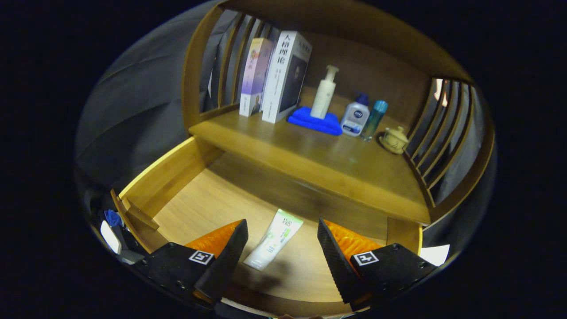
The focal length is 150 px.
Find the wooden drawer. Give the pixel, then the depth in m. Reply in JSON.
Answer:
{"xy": [168, 177], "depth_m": 0.212}

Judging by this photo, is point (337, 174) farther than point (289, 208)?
No

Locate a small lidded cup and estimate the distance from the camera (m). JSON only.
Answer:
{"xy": [394, 140], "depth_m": 0.322}

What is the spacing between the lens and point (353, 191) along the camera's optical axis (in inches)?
7.58

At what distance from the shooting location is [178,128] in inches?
25.05

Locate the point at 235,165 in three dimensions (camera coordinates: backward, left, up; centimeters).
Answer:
(-34.6, 12.7, 0.1)

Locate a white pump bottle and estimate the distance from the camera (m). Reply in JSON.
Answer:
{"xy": [323, 92], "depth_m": 0.324}

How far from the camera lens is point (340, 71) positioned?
0.343 metres

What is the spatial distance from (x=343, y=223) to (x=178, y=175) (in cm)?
35.6

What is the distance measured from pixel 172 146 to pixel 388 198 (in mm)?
966

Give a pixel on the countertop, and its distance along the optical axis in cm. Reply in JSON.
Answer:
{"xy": [310, 154], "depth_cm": 24.7}

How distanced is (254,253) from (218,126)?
28.1cm

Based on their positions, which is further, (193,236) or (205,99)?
(205,99)

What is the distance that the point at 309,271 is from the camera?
17.6 cm

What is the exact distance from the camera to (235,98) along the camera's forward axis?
329 millimetres

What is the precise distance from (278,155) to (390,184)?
217 millimetres

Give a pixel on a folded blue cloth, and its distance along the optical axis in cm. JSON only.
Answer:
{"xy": [316, 122], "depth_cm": 32.9}

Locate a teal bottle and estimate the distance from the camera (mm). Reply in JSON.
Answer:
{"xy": [374, 118], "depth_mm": 314}

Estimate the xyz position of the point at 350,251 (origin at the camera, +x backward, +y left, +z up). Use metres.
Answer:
(-0.078, -0.045, -0.070)

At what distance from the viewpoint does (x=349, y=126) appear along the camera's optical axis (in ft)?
1.128

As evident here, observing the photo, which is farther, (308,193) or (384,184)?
(308,193)

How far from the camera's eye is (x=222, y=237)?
9.8 cm

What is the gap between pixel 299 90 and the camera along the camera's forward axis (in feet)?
1.211
